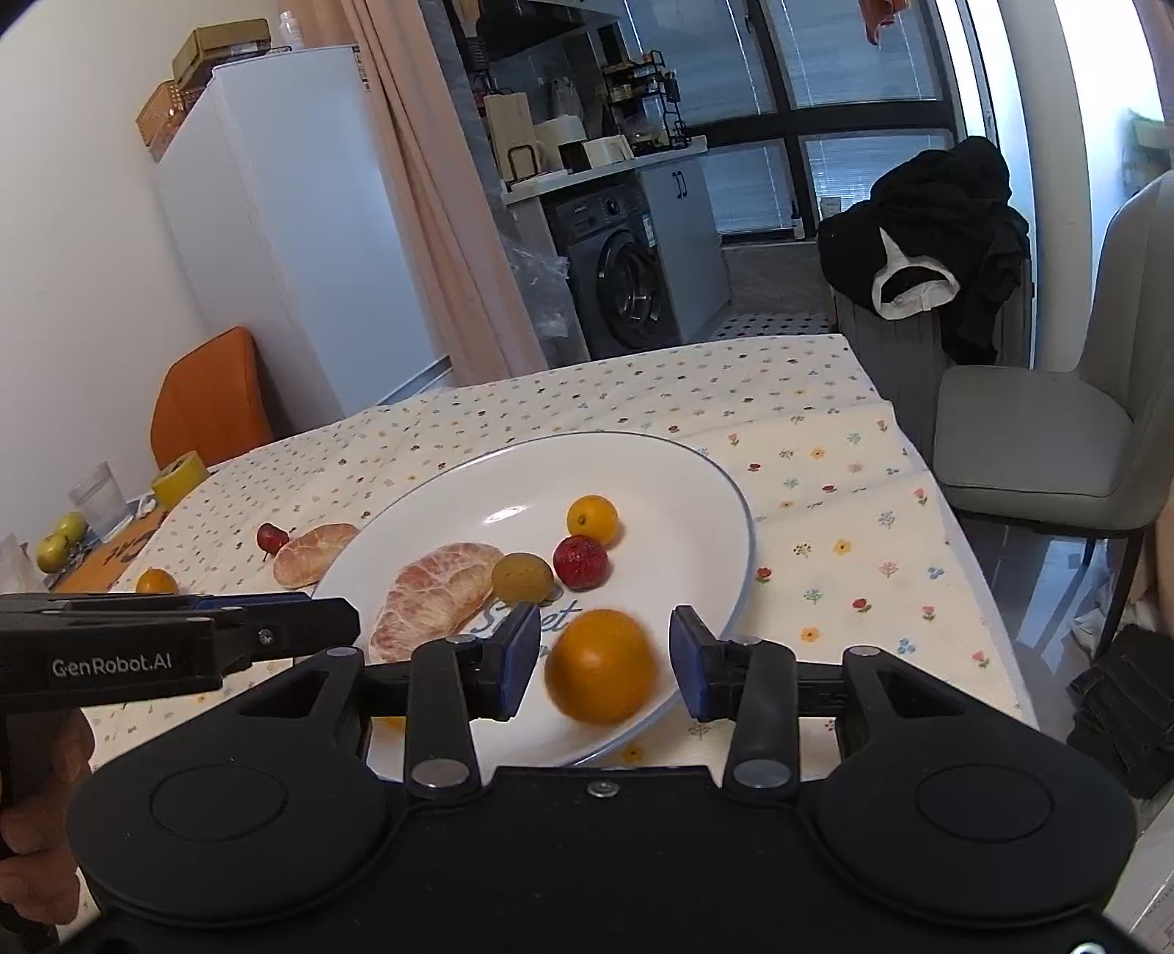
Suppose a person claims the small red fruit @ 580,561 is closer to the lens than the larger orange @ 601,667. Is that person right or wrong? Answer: Wrong.
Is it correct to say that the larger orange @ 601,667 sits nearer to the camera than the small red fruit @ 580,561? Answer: Yes.
